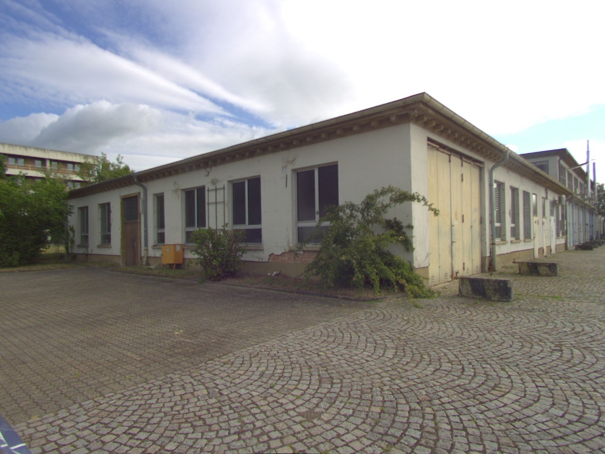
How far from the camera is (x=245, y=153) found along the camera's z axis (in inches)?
480

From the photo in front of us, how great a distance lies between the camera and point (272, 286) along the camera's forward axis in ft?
31.5

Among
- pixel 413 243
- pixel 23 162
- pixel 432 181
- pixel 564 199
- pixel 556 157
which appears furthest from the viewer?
pixel 23 162

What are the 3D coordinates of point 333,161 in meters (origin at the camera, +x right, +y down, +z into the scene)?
(0.83, -1.69, 10.12)

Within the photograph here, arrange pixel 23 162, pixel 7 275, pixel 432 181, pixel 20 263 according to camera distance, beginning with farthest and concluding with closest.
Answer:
pixel 23 162
pixel 20 263
pixel 7 275
pixel 432 181

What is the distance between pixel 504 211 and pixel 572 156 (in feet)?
69.5

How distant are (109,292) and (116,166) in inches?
1893

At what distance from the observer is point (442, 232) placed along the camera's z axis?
10253 millimetres

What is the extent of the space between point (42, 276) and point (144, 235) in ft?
13.7

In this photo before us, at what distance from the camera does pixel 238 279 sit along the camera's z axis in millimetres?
11013

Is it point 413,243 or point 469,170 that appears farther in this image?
point 469,170

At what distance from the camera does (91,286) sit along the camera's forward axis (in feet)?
36.8

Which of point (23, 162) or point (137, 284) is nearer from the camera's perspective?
point (137, 284)

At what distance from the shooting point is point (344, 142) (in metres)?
9.80

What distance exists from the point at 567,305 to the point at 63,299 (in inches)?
425

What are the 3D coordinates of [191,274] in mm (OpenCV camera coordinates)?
(-3700, 1526, 12461)

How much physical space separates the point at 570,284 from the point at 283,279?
7474mm

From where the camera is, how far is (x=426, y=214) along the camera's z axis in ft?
29.9

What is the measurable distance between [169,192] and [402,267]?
10.5m

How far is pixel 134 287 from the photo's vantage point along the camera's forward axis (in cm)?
1062

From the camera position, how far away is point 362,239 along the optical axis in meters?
9.08

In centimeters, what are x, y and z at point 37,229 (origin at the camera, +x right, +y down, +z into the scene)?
(-1374, 14, 1895)
